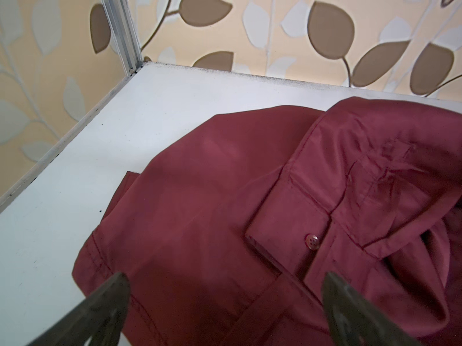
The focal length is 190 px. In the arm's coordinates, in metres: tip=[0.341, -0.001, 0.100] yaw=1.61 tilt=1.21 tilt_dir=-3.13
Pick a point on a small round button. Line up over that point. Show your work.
Small round button: at (311, 241)
Where the gripper would land: (221, 303)
Offset right in the picture ~ 0.068 m
Offset up in the picture ~ 0.036 m
Picture right, in the arm's axes = (cos(yaw), sin(yaw)) = (cos(1.61), sin(1.61)) = (-0.039, 0.999)
Picture up, in the arm's axes = (-sin(yaw), cos(yaw)) = (-0.999, -0.039)
Move = offset right * picture right + offset up * picture up = 0.068 * (-0.039, 0.999) + 0.036 * (-0.999, -0.039) = (-0.039, 0.067) m
Target = tip + move = (0.341, -0.001) + (-0.039, 0.067) = (0.302, 0.066) m
Length of the move = sqrt((-0.039)**2 + 0.067**2) = 0.078 m
Already lined up (within 0.02 m)? 0.078 >= 0.02, so no
